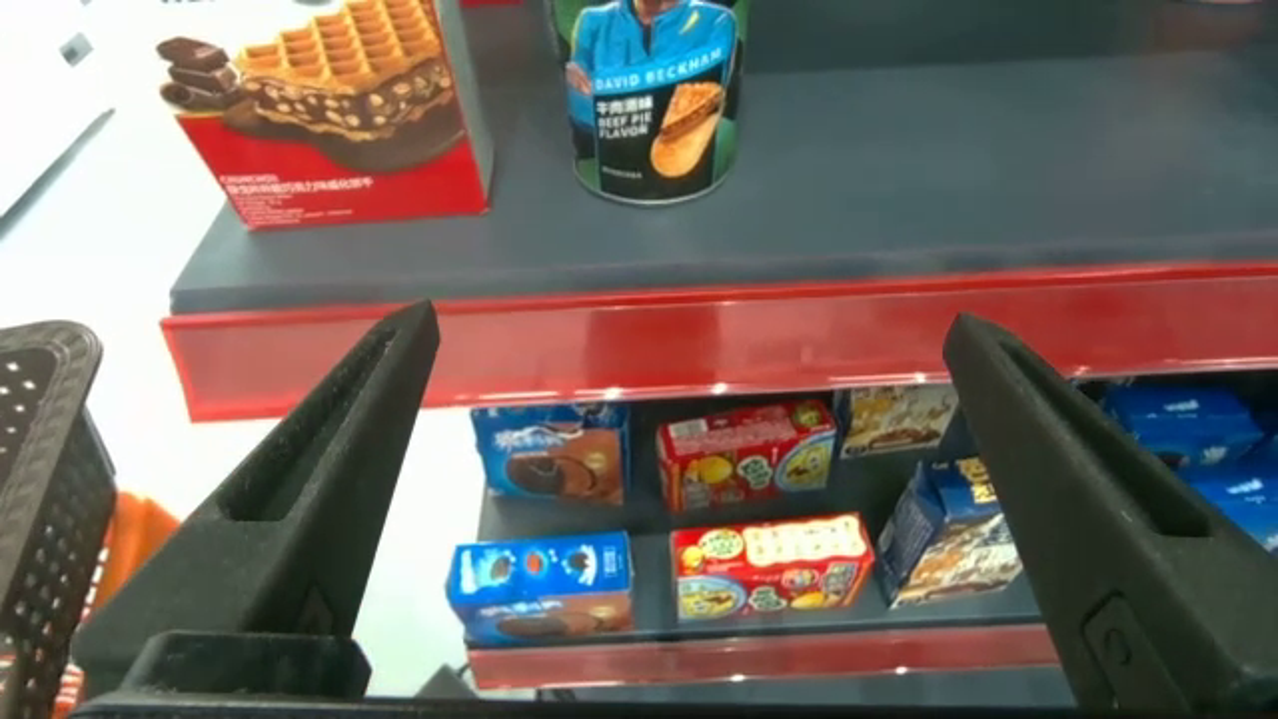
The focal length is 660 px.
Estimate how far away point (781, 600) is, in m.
0.503
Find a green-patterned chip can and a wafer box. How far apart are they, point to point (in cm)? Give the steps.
Green-patterned chip can: pixel (647, 90), depth ≈ 21.5 cm
Wafer box: pixel (330, 100), depth ≈ 20.8 cm
Gap in the image plane ≈ 10.2 cm
Depth gap = 21.5 − 20.8 = 0.7 cm
Distance = √(gap in the image plane² + depth gap²) = √(10.2² + 0.7²) = 10.2 cm
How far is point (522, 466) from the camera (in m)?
0.567
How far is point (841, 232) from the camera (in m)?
0.236
